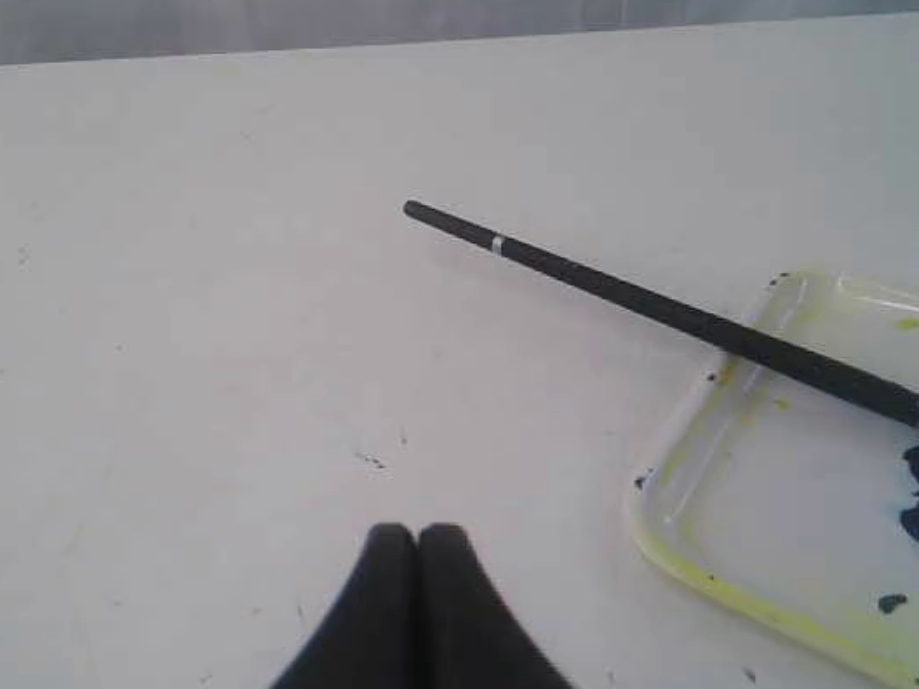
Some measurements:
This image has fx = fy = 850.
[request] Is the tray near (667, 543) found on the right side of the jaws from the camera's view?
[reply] yes
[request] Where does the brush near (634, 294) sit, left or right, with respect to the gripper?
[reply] right
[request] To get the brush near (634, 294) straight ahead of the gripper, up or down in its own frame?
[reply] down
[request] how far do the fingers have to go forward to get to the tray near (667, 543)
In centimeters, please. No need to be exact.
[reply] 15 cm
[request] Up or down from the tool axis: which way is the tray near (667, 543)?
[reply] down
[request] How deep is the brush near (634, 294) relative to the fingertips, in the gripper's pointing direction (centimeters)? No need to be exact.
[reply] 24 cm
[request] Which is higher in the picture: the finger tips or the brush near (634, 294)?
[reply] the brush near (634, 294)
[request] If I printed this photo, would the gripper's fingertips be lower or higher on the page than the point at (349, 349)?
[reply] lower
